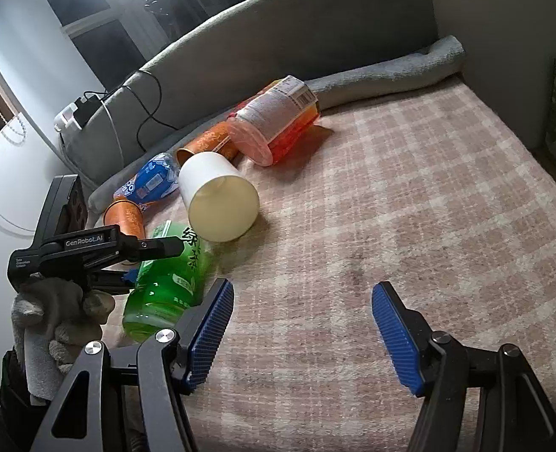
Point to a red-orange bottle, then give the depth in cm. (275, 119), 27.1 cm
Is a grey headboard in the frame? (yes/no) Yes
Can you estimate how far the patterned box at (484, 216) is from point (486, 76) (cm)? No patterned box in view
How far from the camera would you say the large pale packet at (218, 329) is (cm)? No large pale packet in this image
